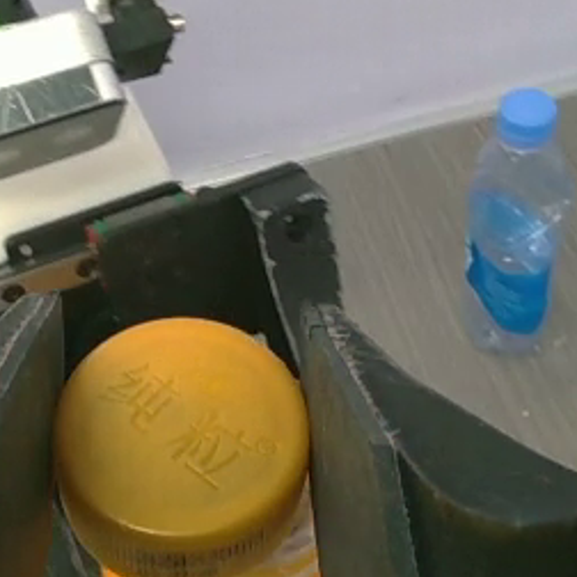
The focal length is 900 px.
In the photo, the orange-amber cap at pixel (182, 440) appears, relative to the blue cap at pixel (523, 111), more to the left.
Sliding the orange-amber cap at pixel (182, 440) over to the blue cap at pixel (523, 111) would move it in the image in this vertical direction: up.
toward the orange-amber cap at pixel (182, 440), the camera-relative depth direction for the blue cap at pixel (523, 111): closer
